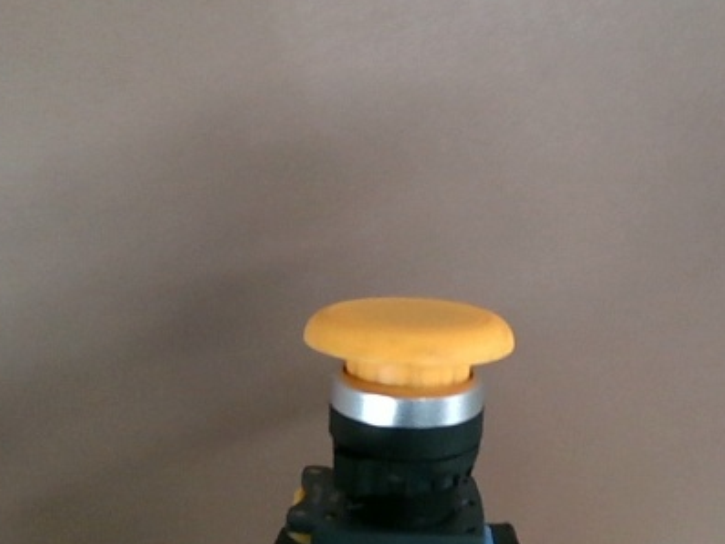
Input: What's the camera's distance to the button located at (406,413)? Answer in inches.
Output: Approximately 4.8 inches.
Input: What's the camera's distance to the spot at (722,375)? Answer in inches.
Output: Approximately 13.6 inches.
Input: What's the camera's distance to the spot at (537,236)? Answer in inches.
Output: Approximately 13.0 inches.
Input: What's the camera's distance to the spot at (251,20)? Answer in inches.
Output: Approximately 12.1 inches.
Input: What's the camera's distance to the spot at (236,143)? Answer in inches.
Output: Approximately 12.7 inches.
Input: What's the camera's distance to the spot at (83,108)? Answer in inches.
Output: Approximately 12.6 inches.
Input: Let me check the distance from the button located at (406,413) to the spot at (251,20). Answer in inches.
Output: Roughly 9.1 inches in a straight line.
